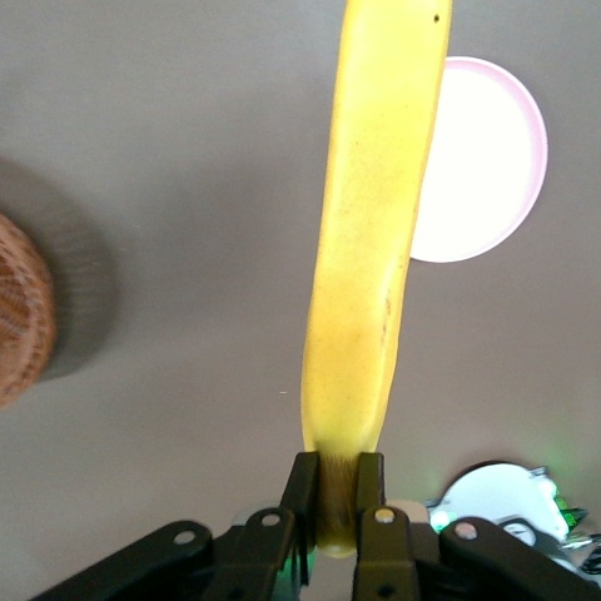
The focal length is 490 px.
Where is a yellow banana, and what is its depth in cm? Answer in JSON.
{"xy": [395, 40], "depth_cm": 14.1}
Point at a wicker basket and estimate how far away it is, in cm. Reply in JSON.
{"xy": [10, 294], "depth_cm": 46.9}
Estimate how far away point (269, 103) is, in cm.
45.1
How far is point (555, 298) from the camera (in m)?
0.580
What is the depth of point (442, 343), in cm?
58.4
